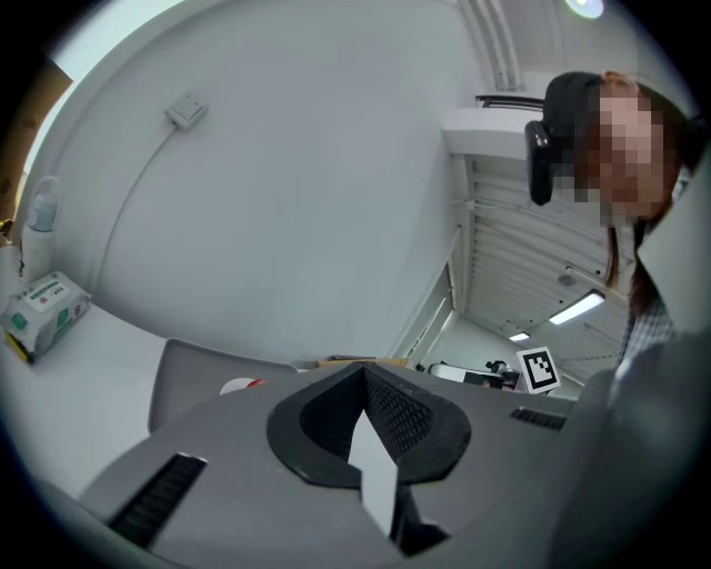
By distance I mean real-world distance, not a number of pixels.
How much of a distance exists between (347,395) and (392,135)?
97.1 cm

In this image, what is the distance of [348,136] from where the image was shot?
1.685 ft

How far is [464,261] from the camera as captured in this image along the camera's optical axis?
7.634 feet

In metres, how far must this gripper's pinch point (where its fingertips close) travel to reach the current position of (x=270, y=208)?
0.53

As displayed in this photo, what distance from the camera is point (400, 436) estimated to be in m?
0.07

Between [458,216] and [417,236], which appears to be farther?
[458,216]

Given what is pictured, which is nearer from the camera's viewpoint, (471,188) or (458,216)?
(471,188)

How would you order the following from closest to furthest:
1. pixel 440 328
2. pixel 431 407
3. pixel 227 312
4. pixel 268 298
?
pixel 431 407 < pixel 227 312 < pixel 268 298 < pixel 440 328

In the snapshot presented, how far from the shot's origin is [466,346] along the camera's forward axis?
4.46m

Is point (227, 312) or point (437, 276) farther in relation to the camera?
point (437, 276)

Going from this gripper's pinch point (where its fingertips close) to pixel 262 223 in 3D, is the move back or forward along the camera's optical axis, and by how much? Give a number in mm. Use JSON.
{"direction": "forward", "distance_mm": 354}

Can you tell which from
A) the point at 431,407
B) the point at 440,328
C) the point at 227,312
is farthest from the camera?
the point at 440,328

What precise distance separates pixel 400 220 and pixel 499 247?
190.7cm

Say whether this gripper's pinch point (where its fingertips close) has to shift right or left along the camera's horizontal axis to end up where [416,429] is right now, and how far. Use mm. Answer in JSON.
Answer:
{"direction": "right", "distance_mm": 18}

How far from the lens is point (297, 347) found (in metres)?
0.76

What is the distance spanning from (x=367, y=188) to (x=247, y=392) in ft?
2.58

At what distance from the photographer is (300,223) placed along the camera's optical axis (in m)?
0.55

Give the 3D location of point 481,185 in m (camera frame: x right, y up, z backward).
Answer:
(1.241, 0.995, -1.316)

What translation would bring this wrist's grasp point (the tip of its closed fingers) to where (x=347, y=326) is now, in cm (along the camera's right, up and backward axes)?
(-7.4, -20.1, -86.7)

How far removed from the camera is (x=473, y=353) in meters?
4.26

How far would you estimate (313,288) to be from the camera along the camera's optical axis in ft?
2.30

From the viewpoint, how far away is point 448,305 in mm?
3941

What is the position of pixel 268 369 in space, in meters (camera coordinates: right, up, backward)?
(-0.274, -0.262, -0.442)

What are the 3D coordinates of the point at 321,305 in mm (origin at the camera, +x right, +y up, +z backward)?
(-171, -101, -769)

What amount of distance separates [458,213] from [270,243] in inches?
73.39

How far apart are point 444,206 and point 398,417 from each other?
1.60 meters

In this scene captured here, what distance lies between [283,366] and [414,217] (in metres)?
1.09
